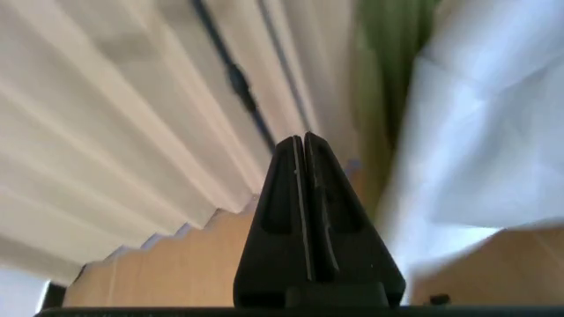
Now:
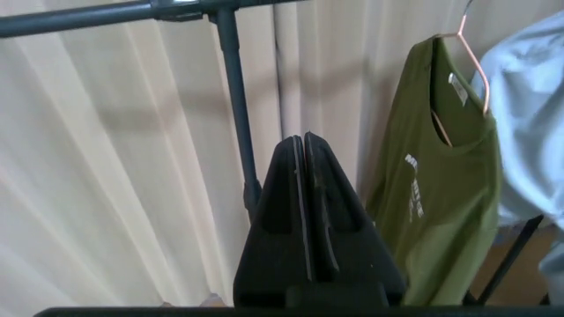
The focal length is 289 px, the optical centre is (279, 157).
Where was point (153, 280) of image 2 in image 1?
[204, 196]
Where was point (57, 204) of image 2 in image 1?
[101, 141]
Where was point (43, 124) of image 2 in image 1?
[61, 70]
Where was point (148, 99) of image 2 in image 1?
[137, 24]
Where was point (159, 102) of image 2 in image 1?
[147, 24]
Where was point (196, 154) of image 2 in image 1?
[196, 68]
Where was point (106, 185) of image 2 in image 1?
[133, 116]
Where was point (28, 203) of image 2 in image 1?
[80, 144]
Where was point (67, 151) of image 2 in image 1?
[90, 91]
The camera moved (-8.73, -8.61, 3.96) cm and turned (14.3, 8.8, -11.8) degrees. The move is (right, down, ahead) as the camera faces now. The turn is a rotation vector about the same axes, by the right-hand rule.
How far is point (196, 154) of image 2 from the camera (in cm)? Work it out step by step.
Match in image 1: (196, 68)
Lens distortion: small
Corrected for the turn = (196, 68) rotated by (-14.3, -8.8, 11.8) degrees = (164, 120)
Shift in y = 120 - 154 = -34 px
Pixels from centre = 120 - 157 = -37 px
Depth = (focal length * move down - pixels from centre * move ahead) / shift = (289 * (-8.61) - (-37) * 3.96) / (-34) = (-2488.29 - (-146.52)) / (-34) = -2341.77 / (-34) = 68.9 cm
